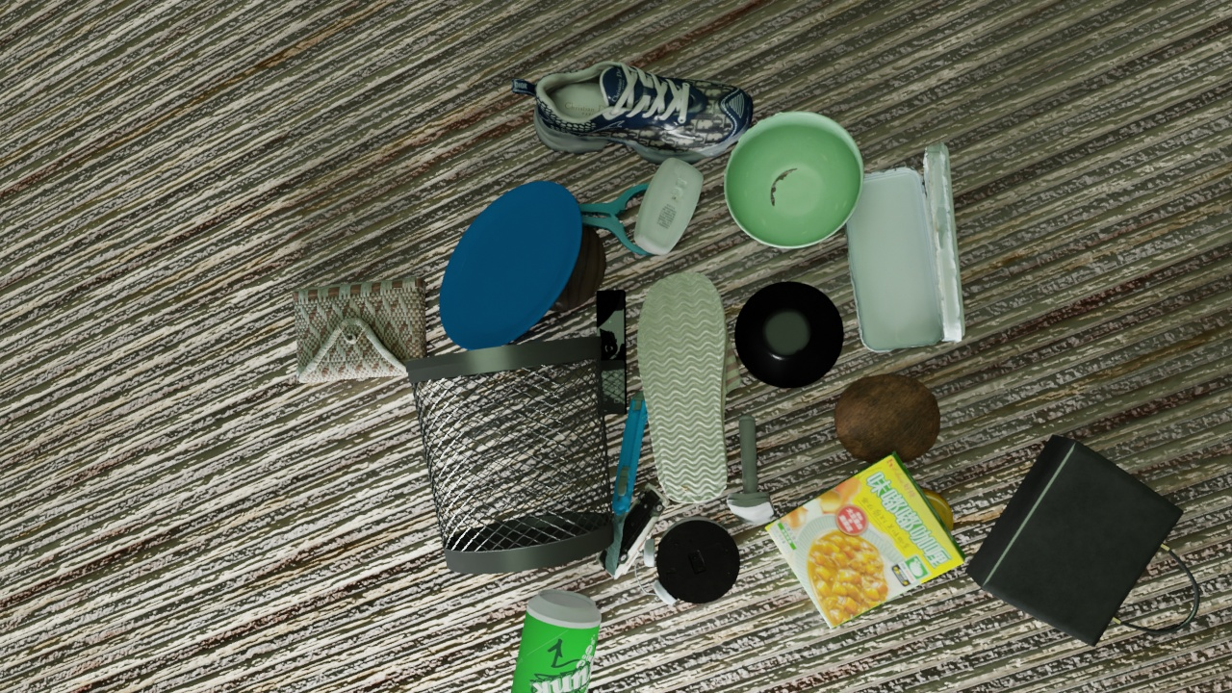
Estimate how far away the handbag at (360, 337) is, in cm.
112.7
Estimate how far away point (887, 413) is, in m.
0.96
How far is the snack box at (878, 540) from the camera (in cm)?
95.9
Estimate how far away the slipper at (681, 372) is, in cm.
101.9
